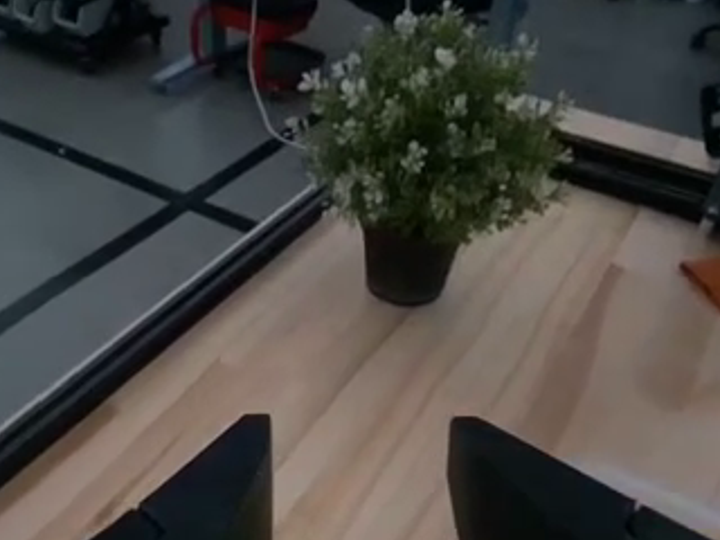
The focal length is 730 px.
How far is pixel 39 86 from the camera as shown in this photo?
2.987 meters

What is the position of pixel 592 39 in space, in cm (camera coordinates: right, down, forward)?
(116.2, -115.4, 387.8)

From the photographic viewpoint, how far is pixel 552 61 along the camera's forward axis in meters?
3.592

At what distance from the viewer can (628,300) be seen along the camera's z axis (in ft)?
2.071

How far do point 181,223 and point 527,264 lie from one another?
173.7 cm

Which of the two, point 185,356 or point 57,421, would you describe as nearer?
point 57,421

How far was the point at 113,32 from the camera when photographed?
3.222 m

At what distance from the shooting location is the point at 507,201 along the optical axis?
49.2 centimetres

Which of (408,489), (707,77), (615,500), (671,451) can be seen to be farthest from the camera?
(707,77)

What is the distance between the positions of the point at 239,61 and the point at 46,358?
1.864 metres

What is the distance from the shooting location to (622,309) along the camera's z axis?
0.622 m

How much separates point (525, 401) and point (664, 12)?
171.71 inches

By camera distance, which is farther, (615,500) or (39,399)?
(39,399)

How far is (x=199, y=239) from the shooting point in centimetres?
218.4

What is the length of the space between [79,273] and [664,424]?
181.4 cm

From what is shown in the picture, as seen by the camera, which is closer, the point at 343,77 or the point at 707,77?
the point at 343,77

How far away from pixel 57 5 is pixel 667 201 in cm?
299.7

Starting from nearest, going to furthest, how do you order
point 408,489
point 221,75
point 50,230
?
1. point 408,489
2. point 50,230
3. point 221,75

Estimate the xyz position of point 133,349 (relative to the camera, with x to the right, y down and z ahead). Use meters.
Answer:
(-0.165, 0.058, 0.516)

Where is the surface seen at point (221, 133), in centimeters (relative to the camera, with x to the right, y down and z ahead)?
(-52.5, -50.8, 275.1)

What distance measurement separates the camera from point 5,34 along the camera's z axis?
3.443m

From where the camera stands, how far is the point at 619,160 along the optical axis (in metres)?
0.804

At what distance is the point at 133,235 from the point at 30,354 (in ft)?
1.827
